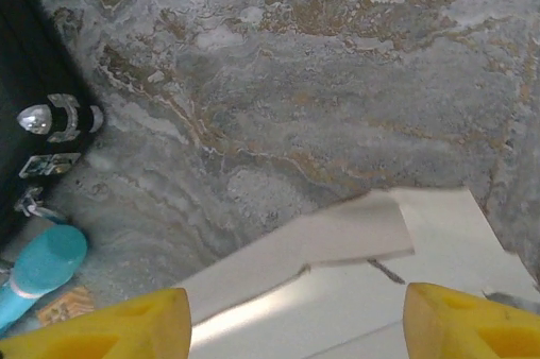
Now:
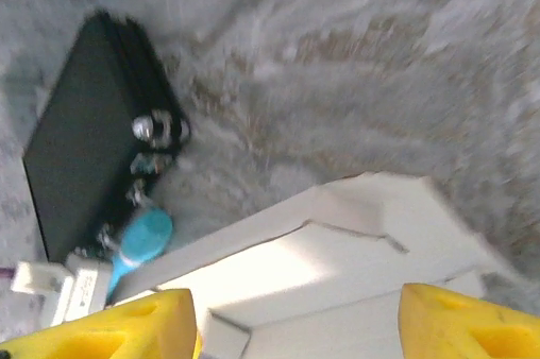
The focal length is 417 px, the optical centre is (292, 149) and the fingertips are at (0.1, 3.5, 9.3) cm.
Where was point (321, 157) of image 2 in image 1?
[302, 161]
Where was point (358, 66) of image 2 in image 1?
[355, 41]
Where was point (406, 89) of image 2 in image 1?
[426, 77]
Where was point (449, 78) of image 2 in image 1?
[488, 64]
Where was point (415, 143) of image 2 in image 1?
[438, 148]
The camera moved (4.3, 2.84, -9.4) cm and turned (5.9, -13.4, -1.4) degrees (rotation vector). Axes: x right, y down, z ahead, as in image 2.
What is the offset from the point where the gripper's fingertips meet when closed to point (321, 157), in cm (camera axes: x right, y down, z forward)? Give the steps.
Match in image 1: (302, 161)
Lens distortion: small
With the camera's turn undone = (302, 161) rotated by (-5.9, 13.4, 1.4) degrees = (402, 207)
Shift in x = 402 - 321 = 81 px
Pixels from centre = 402 - 292 = 110 px
Depth = (focal length * move right - pixels from centre * move ahead) / shift = (417 * 4.3 - 110 * (-9.4)) / 81 = (1793.1 - (-1034)) / 81 = 2827.1 / 81 = 34.9 cm
Right of the camera = (x - centre x) * depth / focal length = (321 - 292) * 34.9 / 417 = 2.4 cm
Down from the camera = (y - centre y) * depth / focal length = (157 - 149) * 34.9 / 417 = 0.7 cm
Offset = (right, down, depth) - fingertips = (2.4, 0.7, 34.9) - (0.1, 3.5, 9.3) = (2.3, -2.8, 25.6) cm
Between the fingers? no
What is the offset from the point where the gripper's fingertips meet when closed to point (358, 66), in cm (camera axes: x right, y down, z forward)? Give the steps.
Match in image 1: (355, 41)
Lens distortion: small
With the camera's turn undone = (355, 41) rotated by (-5.9, 13.4, 1.4) degrees = (460, 83)
Shift in x = 460 - 358 = 102 px
Pixels from centre = 460 - 292 = 168 px
Depth = (focal length * move right - pixels from centre * move ahead) / shift = (417 * 4.3 - 168 * (-9.4)) / 102 = (1793.1 - (-1579.2)) / 102 = 3372.3 / 102 = 33.1 cm
Right of the camera = (x - centre x) * depth / focal length = (358 - 292) * 33.1 / 417 = 5.2 cm
Down from the camera = (y - centre y) * depth / focal length = (66 - 149) * 33.1 / 417 = -6.6 cm
Offset = (right, down, depth) - fingertips = (5.2, -6.6, 33.1) - (0.1, 3.5, 9.3) = (5.1, -10.1, 23.8) cm
Between the fingers? no
